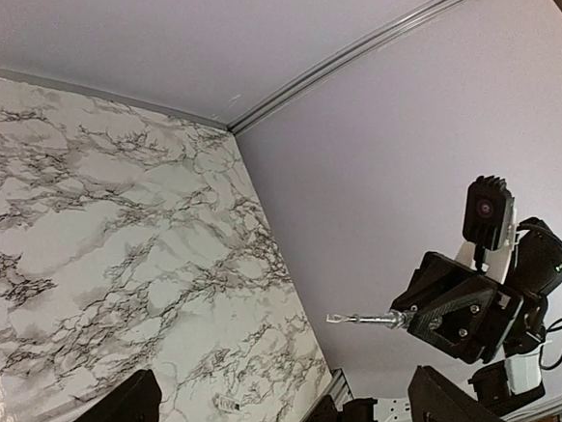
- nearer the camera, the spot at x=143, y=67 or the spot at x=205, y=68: spot at x=143, y=67
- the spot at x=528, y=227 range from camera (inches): 10
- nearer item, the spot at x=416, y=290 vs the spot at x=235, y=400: spot at x=416, y=290
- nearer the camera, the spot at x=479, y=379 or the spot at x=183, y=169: spot at x=479, y=379
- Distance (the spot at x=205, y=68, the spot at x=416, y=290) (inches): 24
